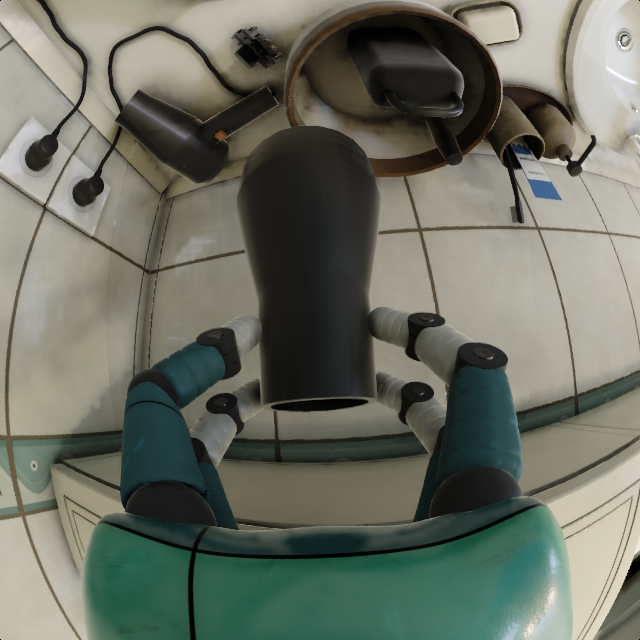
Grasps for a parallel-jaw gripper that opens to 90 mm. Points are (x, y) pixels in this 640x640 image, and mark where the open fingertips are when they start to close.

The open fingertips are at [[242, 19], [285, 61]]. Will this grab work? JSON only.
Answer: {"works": true}

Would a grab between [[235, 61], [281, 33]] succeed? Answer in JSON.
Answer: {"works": true}

